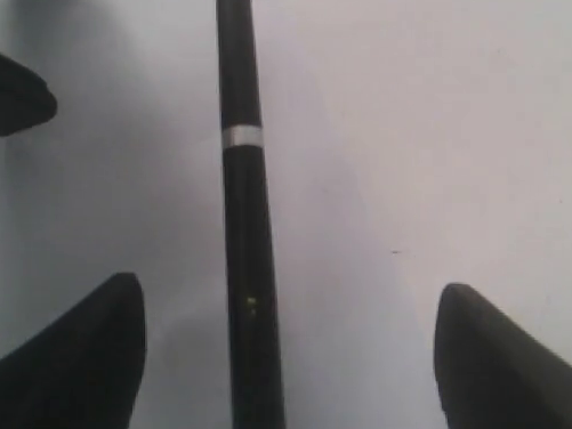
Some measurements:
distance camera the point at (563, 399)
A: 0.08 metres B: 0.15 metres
A
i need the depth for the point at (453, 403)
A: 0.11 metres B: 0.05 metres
A
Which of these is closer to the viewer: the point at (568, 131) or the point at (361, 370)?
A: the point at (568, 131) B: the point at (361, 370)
B
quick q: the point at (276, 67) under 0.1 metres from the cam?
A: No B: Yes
A
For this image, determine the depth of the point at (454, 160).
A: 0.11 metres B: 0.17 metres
B
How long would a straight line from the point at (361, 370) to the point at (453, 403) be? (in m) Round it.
0.04 metres
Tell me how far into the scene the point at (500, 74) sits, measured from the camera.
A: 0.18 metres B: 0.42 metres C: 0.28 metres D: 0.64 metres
A
